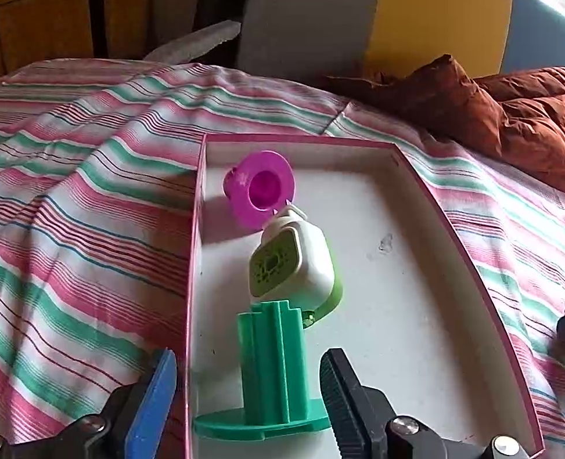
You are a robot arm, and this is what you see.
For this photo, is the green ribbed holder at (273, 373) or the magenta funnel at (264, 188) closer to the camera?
the green ribbed holder
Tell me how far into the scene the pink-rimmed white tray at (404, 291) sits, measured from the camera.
~23.6 centimetres
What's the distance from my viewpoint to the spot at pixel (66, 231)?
~24.3 centimetres
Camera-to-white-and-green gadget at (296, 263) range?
~17.7 centimetres
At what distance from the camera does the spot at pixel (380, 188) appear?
~32.2 centimetres
